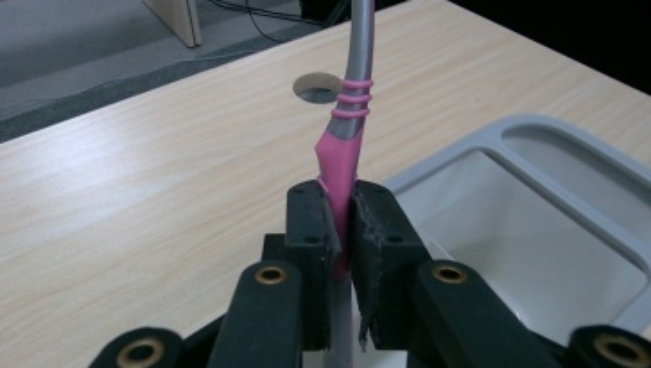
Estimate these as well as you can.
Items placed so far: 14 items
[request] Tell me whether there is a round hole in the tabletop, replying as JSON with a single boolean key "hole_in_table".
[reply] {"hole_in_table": true}
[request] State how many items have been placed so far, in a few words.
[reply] 14 items
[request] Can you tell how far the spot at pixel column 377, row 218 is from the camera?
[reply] About 88 mm
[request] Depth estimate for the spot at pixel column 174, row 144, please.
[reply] About 300 mm
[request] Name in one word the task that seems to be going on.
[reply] grasping
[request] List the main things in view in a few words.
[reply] black gripper, slim handled object, table, plastic container, cables
